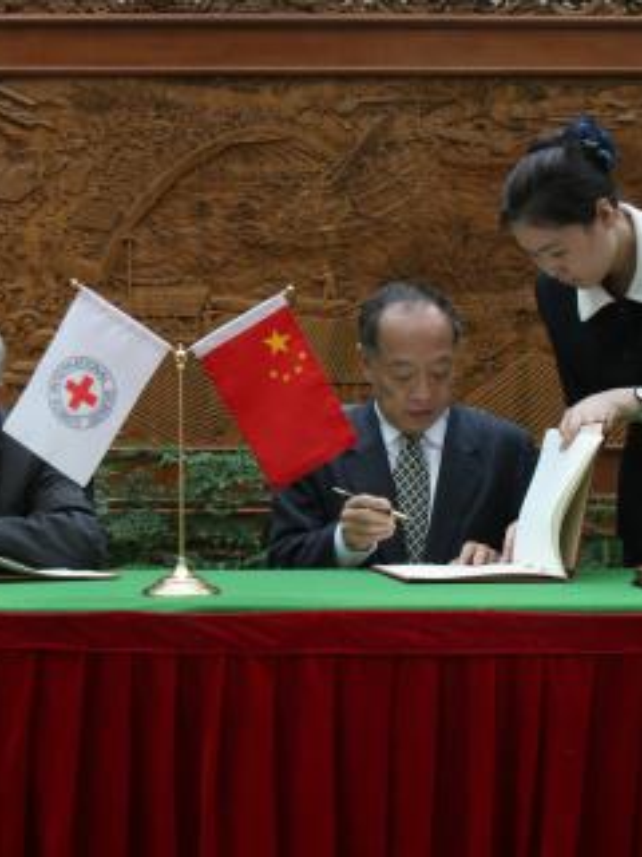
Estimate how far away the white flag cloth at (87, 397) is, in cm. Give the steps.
Edge pixels: (124, 311), (34, 454)
True size ≈ 29.6 cm
Apparent size = √((124 − 34)² + (454 − 311)²) = 169 px
Focal length ≈ 1480 px
Distance from the camera = focal length × true size / apparent size = 1480 × 29.6 / 169 = 259.2 cm
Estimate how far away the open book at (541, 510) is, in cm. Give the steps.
Edge pixels: (402, 581), (600, 425)
True size ≈ 42.8 cm
Apparent size = √((600 − 402)² + (581 − 425)²) = 252 px
Distance from the camera = focal length × true size / apparent size = 1480 × 42.8 / 252 = 251.4 cm
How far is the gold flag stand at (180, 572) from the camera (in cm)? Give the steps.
Edge pixels: (182, 344), (180, 598)
True size ≈ 38.2 cm
Apparent size = √((182 − 180)² + (598 − 344)²) = 254 px
Distance from the camera = focal length × true size / apparent size = 1480 × 38.2 / 254 = 222.6 cm
